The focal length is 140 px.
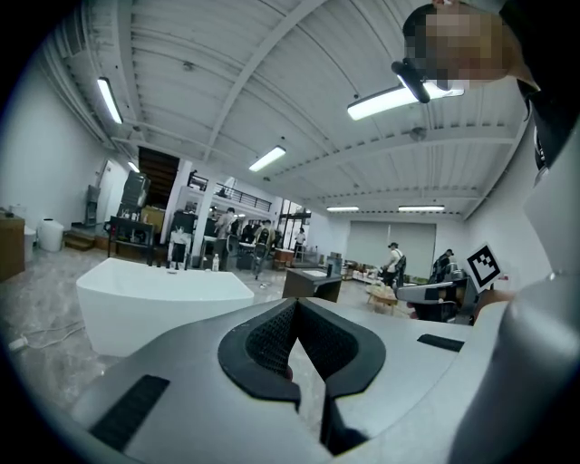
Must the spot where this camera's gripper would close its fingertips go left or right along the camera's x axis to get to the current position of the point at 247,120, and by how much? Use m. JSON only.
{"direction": "left", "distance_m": 0.731}

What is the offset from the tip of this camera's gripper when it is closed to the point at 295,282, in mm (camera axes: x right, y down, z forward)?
(31, 606, 1582)

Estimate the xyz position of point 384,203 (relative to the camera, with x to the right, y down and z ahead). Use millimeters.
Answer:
(3002, -904, 3952)

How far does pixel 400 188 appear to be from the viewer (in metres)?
2.806

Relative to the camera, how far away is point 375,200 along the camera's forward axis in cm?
347.7

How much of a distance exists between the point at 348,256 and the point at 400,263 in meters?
2.722

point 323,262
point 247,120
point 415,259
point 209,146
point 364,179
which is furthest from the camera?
point 323,262

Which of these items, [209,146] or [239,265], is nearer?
[209,146]

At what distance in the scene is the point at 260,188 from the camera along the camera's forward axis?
428.3 cm

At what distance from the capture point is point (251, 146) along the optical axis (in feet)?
8.191

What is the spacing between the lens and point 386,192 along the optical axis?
10.410 feet

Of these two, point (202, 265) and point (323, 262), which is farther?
point (323, 262)

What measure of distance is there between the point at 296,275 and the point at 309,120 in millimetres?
2183

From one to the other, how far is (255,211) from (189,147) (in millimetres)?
3815

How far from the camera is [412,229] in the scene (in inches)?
159.13

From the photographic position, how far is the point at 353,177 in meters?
2.956

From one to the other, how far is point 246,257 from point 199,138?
10.883 ft

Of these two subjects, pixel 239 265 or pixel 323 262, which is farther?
pixel 323 262

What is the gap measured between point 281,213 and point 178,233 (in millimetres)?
4355

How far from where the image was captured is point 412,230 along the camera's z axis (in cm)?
404.0

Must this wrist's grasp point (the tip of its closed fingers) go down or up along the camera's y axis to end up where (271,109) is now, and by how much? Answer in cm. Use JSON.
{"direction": "up", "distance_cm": 177.7}

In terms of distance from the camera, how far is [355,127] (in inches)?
62.34

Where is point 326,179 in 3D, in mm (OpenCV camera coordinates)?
(887, -1345, 3415)

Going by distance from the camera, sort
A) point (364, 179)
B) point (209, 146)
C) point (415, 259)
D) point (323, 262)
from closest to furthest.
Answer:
point (209, 146), point (364, 179), point (415, 259), point (323, 262)

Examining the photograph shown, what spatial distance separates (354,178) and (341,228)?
111.99 inches

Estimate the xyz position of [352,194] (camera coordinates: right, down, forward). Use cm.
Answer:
(181.3, -112.6, 393.3)

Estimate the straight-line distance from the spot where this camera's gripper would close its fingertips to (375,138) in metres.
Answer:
2.468
